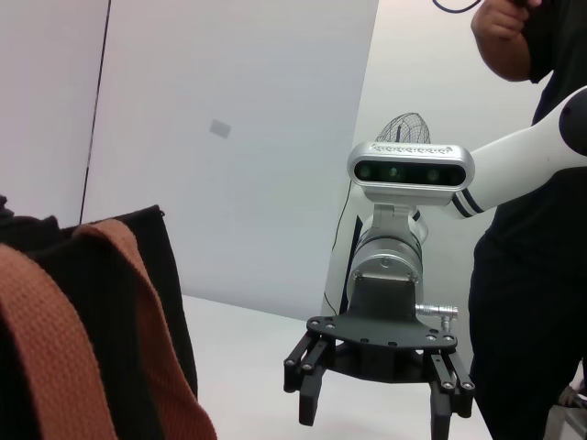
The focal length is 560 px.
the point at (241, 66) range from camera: 84.5 cm
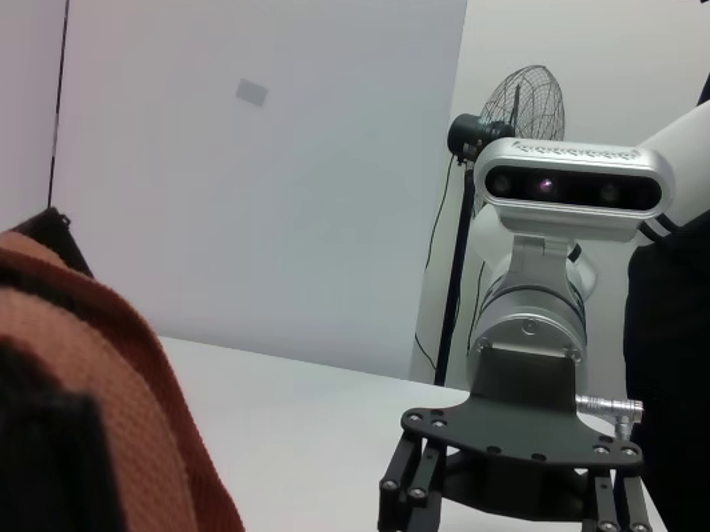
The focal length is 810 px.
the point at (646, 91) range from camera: 197.1 cm
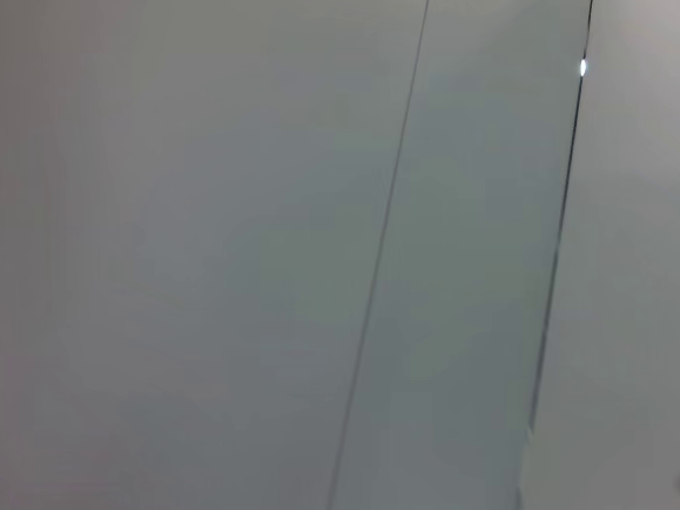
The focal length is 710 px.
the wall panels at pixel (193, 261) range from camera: 49.4 cm
